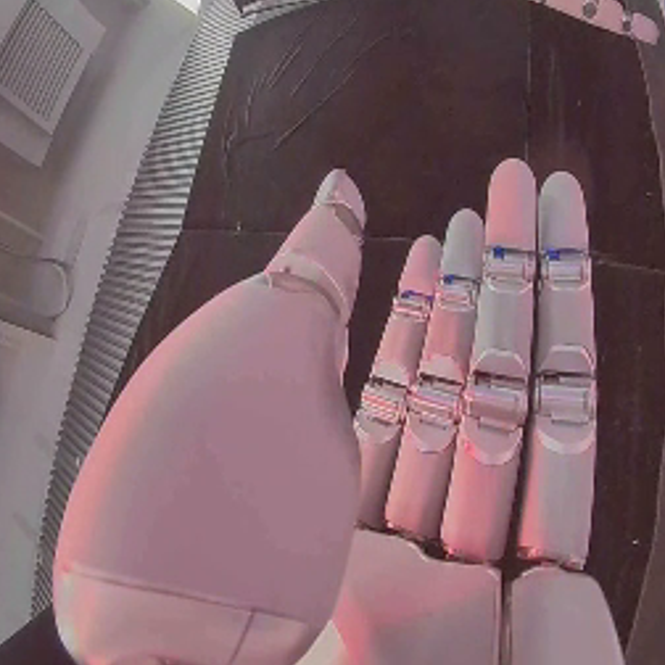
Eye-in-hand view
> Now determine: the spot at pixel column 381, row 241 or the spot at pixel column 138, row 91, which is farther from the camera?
the spot at pixel column 138, row 91
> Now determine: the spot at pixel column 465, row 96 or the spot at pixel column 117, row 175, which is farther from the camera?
the spot at pixel column 117, row 175
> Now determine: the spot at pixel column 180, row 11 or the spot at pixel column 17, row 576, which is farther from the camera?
the spot at pixel column 180, row 11
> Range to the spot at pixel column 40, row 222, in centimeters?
155 centimetres
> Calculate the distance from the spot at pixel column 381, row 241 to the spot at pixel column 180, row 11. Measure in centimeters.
175 centimetres
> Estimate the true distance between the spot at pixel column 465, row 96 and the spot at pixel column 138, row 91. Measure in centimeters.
173 centimetres
